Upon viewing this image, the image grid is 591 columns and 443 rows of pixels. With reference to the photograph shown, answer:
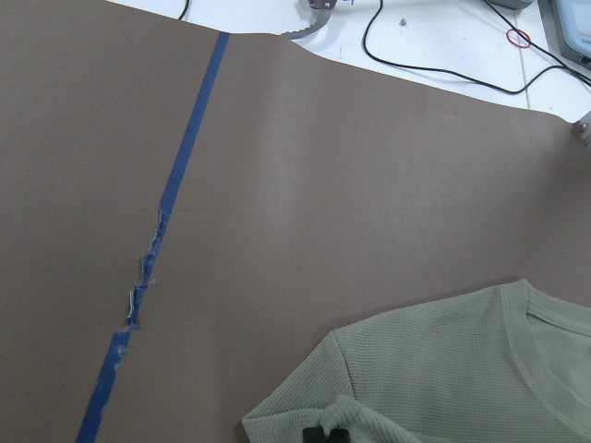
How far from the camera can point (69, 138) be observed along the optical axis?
0.324m

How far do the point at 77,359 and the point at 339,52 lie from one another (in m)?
0.494

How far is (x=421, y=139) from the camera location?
1.289 ft

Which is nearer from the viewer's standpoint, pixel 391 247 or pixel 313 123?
pixel 391 247

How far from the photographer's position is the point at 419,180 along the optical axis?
1.218ft

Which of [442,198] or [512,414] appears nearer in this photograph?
[512,414]

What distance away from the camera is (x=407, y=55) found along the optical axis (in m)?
0.612

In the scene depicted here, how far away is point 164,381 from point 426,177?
262mm

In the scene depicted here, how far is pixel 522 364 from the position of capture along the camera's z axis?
1.025 feet

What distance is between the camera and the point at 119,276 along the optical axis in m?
0.285

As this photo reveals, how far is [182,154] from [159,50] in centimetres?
11.3

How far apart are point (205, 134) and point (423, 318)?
0.221m

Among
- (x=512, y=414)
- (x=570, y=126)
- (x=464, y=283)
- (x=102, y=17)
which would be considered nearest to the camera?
(x=512, y=414)

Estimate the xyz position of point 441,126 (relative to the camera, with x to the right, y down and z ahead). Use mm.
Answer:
(137, -92, 405)

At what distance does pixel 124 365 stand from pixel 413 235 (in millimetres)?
228

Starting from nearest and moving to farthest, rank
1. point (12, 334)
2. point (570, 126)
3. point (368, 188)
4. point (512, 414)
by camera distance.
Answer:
point (12, 334), point (512, 414), point (368, 188), point (570, 126)

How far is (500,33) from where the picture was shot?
0.678 meters

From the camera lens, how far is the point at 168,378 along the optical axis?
26.3 centimetres

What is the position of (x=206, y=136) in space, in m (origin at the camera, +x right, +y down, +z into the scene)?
(-0.073, -0.071, 0.349)

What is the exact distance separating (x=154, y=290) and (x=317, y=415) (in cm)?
13.2

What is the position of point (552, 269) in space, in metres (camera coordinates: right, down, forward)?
(0.213, 0.038, 0.356)

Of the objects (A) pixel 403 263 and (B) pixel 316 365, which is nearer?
(B) pixel 316 365

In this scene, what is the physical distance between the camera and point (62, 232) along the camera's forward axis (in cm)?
29.1
